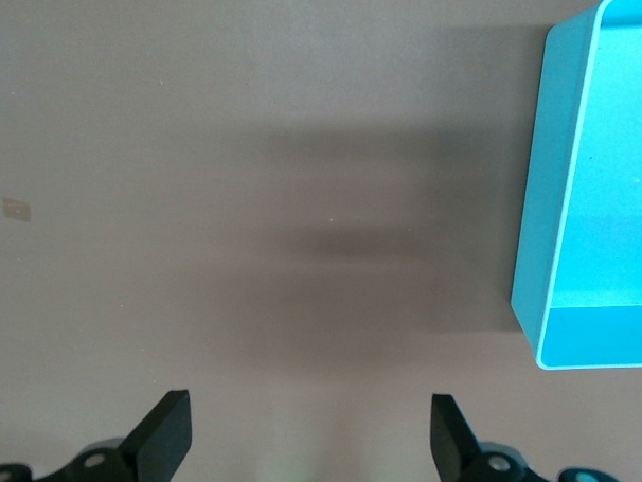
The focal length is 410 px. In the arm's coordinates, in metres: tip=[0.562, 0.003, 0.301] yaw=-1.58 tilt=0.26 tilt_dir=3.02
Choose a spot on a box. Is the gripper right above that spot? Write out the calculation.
Box: pixel (594, 300)
Going straight down, the gripper lands at: (336, 207)
Error right in the picture: about 0.305 m
Error up in the picture: about -0.116 m
Picture right, in the arm's axes = (cos(yaw), sin(yaw)) = (cos(-1.58), sin(-1.58)) = (-0.009, -1.000)
Picture up, in the arm's axes = (-sin(yaw), cos(yaw)) = (1.000, -0.009)
Move = error right * picture right + error up * picture up = 0.305 * (-0.009, -1.000) + (-0.116) * (1.000, -0.009) = (-0.119, -0.304) m
New position = tip + move = (0.562, 0.003) + (-0.119, -0.304) = (0.443, -0.301) m
Length of the move = sqrt((-0.119)^2 + (-0.304)^2) = 0.326 m
Lined up (within 0.02 m)? 0.326 >= 0.02, so no
